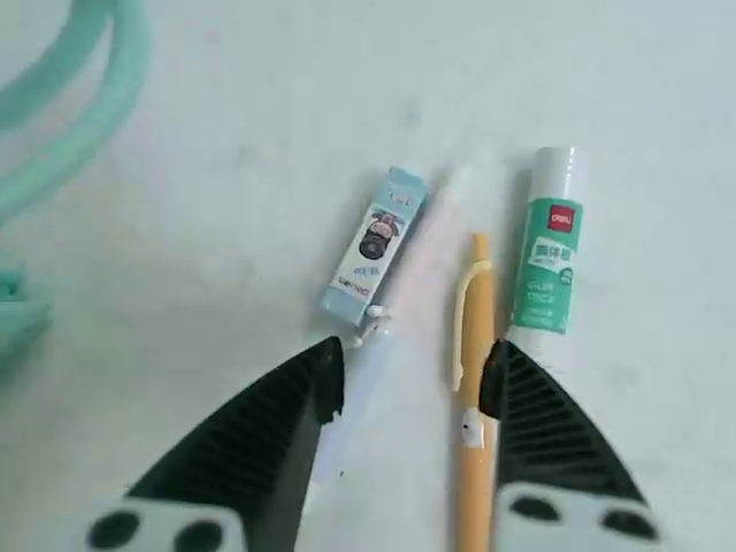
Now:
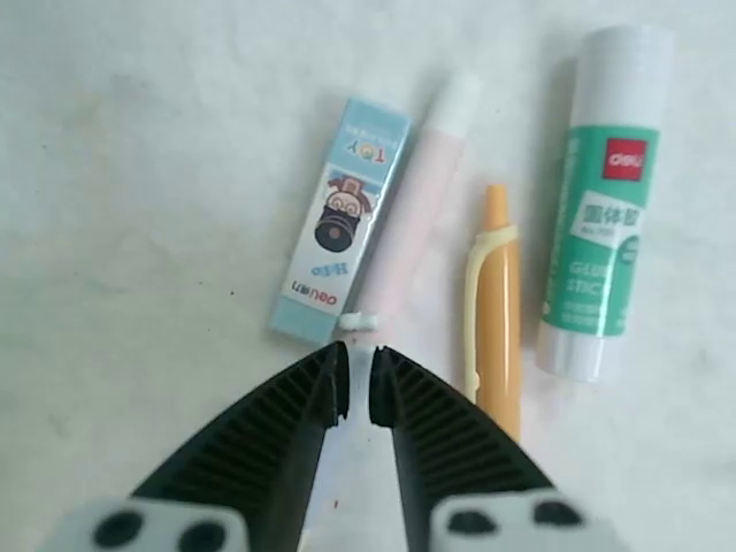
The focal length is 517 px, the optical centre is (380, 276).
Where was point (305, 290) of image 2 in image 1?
[347, 283]
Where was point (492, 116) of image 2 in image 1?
[478, 193]
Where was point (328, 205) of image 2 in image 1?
[370, 229]
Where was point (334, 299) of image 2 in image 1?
[366, 291]
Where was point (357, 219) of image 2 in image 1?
[388, 239]
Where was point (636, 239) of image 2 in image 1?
[570, 270]
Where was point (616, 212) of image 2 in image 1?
[556, 249]
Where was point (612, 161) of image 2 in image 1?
[553, 218]
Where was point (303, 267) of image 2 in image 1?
[347, 267]
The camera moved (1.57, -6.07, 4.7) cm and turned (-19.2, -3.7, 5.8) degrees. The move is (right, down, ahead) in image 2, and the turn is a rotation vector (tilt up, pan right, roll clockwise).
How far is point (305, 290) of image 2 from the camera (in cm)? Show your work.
Match in image 1: (347, 283)
Lens distortion: small
Without the rotation = (347, 283) rotated by (19.2, 3.7, -5.8) degrees = (372, 106)
Shift in y = 106 - 290 = -184 px
Pixels from centre = 106 - 276 = -170 px
Depth = (focal length × move down - pixels from centre × move ahead) / shift = (517 × (-6.07) - (-170) × 4.7) / (-184) = (-3138.19 - (-799)) / (-184) = -2339.19 / (-184) = 12.7 cm
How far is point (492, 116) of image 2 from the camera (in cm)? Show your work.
Match in image 1: (478, 193)
Lens distortion: small
Without the rotation = (478, 193) rotated by (19.2, 3.7, -5.8) degrees = (508, -19)
Shift in y = -19 - 116 = -135 px
Pixels from centre = -19 - 276 = -295 px
Depth = (focal length × move down - pixels from centre × move ahead) / shift = (517 × (-6.07) - (-295) × 4.7) / (-135) = (-3138.19 - (-1386.5)) / (-135) = -1751.69 / (-135) = 13.0 cm
